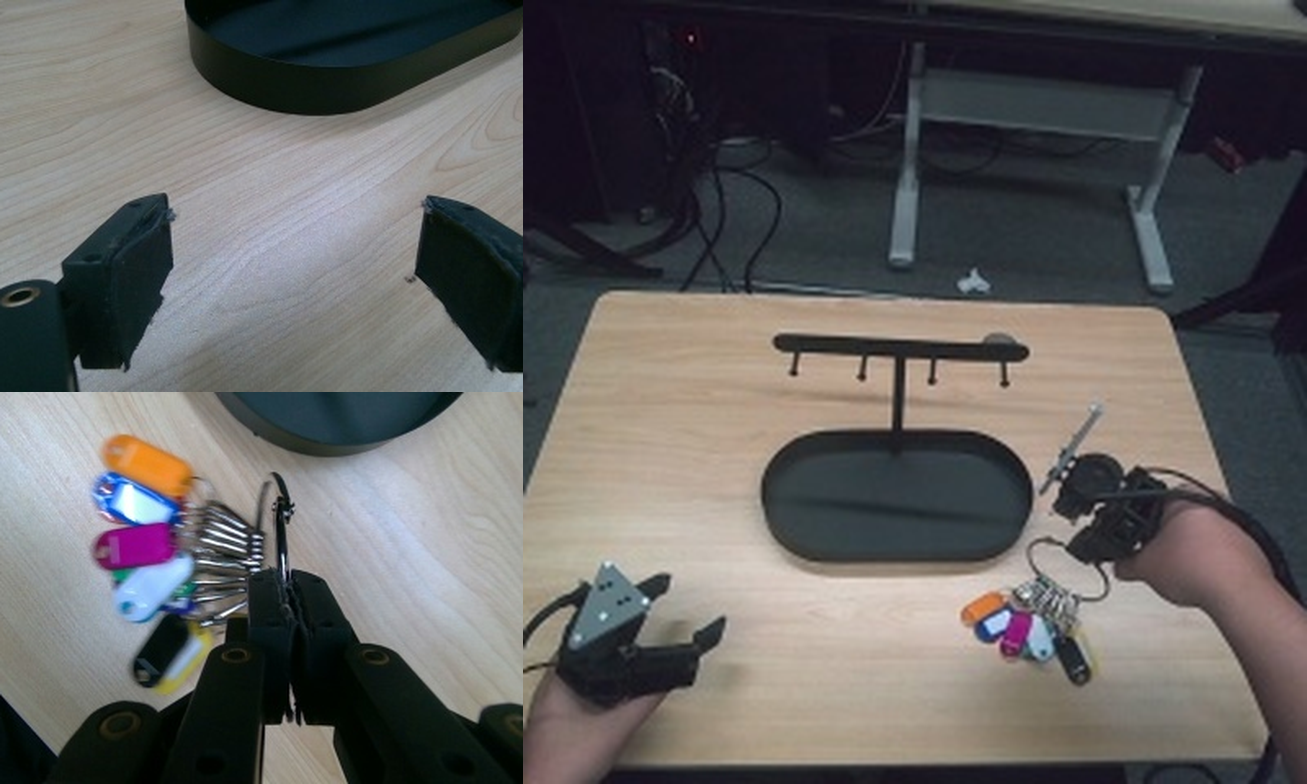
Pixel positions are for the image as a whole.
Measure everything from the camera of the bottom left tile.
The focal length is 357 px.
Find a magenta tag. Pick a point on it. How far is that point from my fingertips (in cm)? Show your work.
Where the fingertips would meet: pixel (282, 608), depth ≈ 11.2 cm
Magenta tag: pixel (133, 544), depth ≈ 18.4 cm
Forward = object depth − fingertip depth = 18.4 − 11.2 = 7.2 cm
Right of the fingertips ≈ -7.2 cm
Down from the fingertips ≈ -2.9 cm
Straight-line distance = √(forward² + right² + down²) = √(7.2² + (-7.2)² + (-2.9)²) = 10.6 cm
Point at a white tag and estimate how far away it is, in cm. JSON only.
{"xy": [152, 589], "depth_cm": 18.9}
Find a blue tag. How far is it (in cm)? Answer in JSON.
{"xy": [133, 498], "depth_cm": 18.9}
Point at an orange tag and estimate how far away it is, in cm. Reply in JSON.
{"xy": [146, 464], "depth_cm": 18.5}
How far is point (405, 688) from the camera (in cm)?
6.3
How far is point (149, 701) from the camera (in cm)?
21.3
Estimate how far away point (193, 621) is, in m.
0.203
